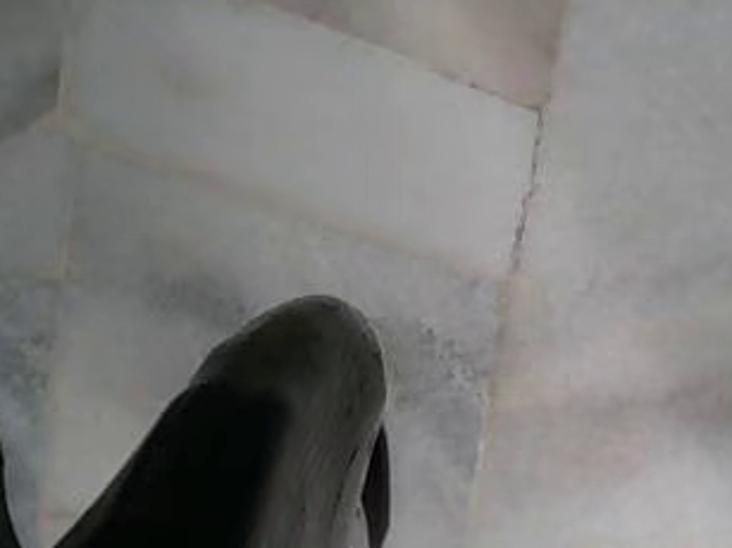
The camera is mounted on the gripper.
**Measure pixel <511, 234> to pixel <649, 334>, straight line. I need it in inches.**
Just about 4.5 in.

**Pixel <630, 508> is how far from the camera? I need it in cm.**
Looks like 63.0 cm.

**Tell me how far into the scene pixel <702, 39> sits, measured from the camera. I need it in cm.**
62.8 cm, roughly.

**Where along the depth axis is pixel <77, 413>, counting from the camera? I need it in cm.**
Estimated at 65.4 cm.

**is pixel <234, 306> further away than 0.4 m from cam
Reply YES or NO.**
YES

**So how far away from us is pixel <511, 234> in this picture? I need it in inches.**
Depth: 25.0 in.

